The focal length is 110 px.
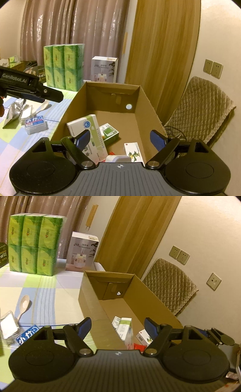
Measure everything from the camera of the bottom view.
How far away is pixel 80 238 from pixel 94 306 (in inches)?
13.61

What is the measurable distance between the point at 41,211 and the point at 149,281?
142.3 centimetres

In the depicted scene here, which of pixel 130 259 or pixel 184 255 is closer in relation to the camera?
pixel 184 255

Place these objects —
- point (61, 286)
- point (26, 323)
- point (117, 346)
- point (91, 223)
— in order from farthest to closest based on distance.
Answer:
1. point (91, 223)
2. point (61, 286)
3. point (26, 323)
4. point (117, 346)

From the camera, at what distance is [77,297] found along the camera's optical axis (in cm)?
41.3

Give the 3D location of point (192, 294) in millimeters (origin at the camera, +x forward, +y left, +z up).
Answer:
(607, -467, -16)

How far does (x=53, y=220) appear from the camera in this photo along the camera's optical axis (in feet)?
0.973

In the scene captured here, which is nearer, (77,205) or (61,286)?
(61,286)

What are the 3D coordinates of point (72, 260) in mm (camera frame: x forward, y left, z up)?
(502, 226, 155)

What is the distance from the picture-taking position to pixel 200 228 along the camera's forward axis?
1.836ft

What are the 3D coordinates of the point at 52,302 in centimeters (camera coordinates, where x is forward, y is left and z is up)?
(34.2, 23.3, -3.5)

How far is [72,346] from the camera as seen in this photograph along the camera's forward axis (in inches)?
2.54

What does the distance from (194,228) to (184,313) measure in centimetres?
64.6

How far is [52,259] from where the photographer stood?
0.397 metres

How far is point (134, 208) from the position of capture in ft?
1.893

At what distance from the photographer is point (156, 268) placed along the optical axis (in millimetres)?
845

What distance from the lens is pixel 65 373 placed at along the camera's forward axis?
0.132 ft

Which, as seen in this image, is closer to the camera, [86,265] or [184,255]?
[86,265]

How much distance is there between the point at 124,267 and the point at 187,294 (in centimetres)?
51.5

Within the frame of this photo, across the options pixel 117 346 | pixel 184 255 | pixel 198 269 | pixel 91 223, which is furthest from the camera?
pixel 91 223

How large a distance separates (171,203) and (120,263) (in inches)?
26.82

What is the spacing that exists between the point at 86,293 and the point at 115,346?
175 millimetres

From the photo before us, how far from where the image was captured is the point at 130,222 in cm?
63.6
